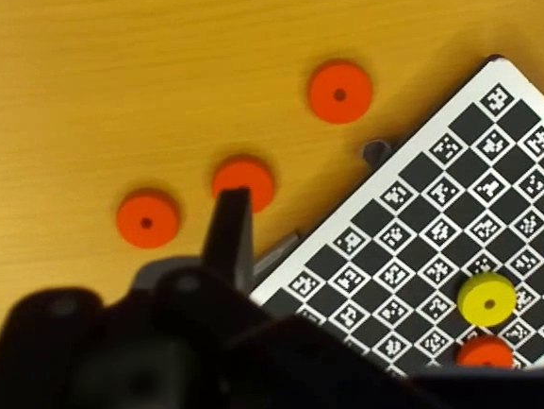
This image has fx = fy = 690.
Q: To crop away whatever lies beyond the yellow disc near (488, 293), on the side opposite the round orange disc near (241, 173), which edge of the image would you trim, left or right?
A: right
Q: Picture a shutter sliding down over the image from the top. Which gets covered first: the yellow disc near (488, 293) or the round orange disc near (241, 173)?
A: the round orange disc
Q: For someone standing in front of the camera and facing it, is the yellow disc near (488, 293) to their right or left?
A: left
